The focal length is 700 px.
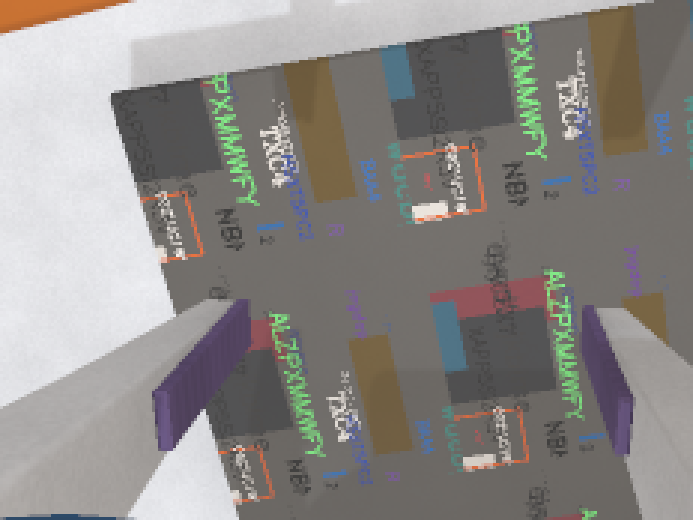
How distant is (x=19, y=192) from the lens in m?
0.190

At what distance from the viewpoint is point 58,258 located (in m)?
0.193

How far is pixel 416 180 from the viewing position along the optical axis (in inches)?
6.18

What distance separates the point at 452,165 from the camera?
0.154 metres

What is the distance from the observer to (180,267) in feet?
0.575

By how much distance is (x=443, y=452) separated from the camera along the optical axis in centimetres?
17.7

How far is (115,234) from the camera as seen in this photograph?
18.8 centimetres

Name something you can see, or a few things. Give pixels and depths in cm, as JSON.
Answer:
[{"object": "book", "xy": [655, 186], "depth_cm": 14.6}]
